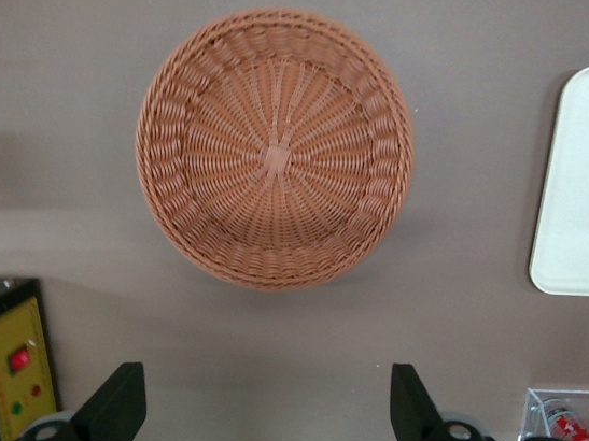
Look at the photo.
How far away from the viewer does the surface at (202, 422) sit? 57.7 cm
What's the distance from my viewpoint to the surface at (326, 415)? 56.5 cm
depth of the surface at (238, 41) 43.9 cm
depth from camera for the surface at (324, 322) 53.7 cm
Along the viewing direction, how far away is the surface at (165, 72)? 43.1 cm
